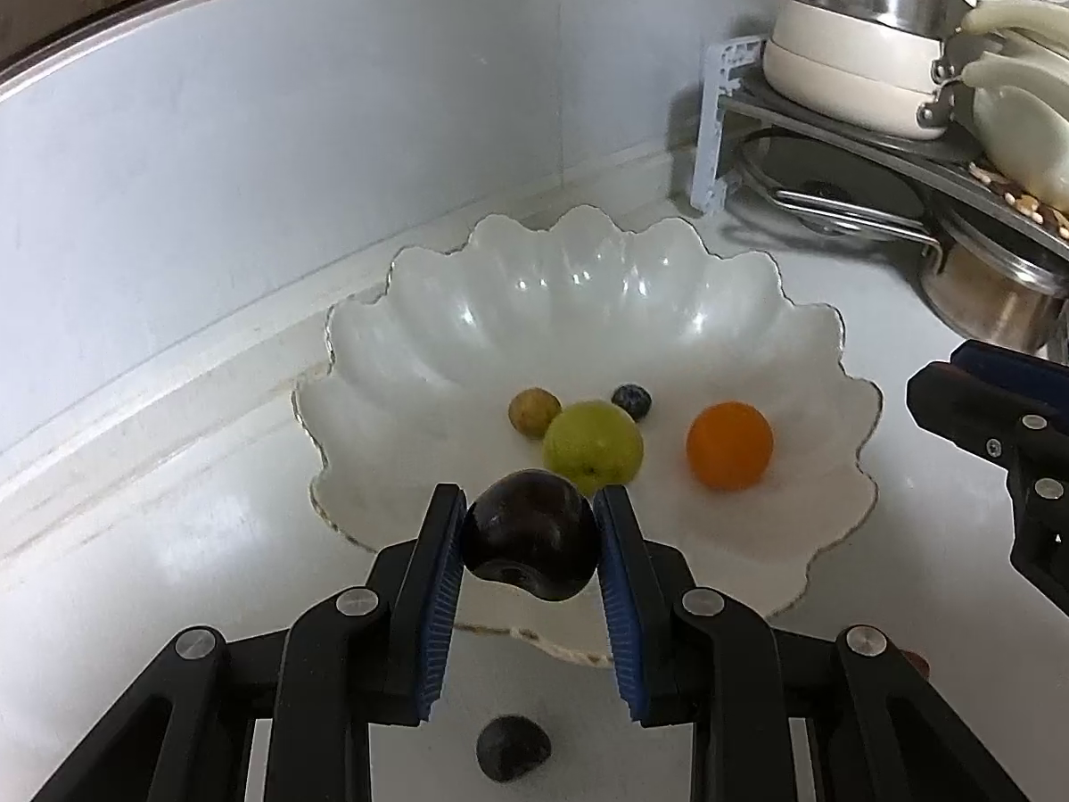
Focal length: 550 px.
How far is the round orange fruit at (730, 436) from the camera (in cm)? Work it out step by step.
Actual size ≈ 4.4 cm
Edge pixels: (730, 401), (730, 490)
Apparent size = 490 - 401 = 89 px
Distance from the camera = focal length · actual size / apparent size = 550 · 4.4 / 89 = 27.2 cm
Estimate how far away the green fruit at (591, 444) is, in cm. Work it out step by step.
Actual size ≈ 4.6 cm
Edge pixels: (555, 418), (635, 475)
Apparent size = √((635 - 555)² + (475 - 418)²) = 98 px
Distance from the camera = focal length · actual size / apparent size = 550 · 4.6 / 98 = 25.8 cm
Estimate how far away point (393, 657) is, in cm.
6.6
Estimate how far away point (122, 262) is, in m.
0.241
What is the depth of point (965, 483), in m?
0.259
